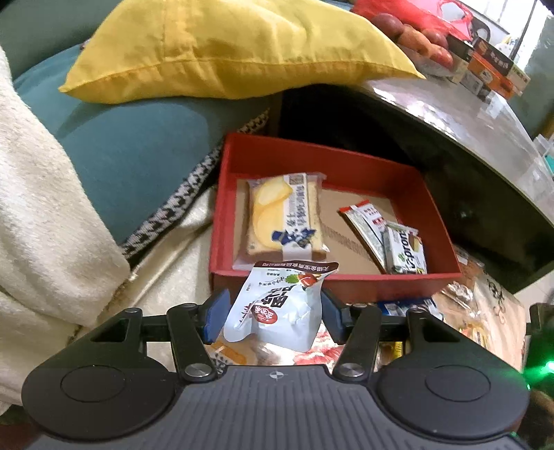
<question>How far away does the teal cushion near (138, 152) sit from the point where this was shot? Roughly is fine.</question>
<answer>20 centimeters.</answer>
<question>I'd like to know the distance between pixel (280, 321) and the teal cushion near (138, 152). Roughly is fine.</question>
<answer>19 centimeters.</answer>
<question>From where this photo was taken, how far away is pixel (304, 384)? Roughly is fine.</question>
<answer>6 centimeters.</answer>
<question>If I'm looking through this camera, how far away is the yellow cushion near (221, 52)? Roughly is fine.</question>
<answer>20 centimeters.</answer>
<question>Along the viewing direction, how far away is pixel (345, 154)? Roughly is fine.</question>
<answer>33 centimeters.</answer>
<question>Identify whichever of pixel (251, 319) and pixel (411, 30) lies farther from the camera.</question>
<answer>Pixel (411, 30).</answer>
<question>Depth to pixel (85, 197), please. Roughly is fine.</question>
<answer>16 centimeters.</answer>
